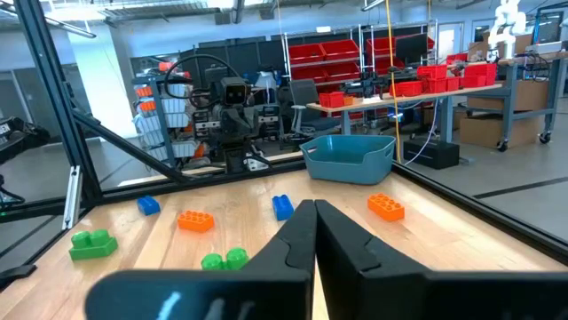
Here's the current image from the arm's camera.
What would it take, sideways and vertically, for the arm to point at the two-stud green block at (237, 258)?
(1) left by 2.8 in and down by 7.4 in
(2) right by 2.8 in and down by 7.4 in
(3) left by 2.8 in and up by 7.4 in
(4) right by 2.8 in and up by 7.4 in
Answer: 1
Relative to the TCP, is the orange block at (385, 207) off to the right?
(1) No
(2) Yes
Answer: 2
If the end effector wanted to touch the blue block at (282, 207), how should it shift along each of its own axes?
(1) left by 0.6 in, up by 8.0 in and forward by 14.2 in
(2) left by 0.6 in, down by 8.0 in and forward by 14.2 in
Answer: 2
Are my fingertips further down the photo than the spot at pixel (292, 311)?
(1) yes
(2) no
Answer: 2
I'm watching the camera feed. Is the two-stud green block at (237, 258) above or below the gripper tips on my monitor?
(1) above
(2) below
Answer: 2
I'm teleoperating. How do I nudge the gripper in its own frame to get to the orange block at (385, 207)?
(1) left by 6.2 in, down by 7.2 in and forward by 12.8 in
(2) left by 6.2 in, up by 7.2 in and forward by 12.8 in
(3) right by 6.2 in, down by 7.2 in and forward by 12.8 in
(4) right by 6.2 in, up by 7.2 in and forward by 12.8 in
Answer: 3
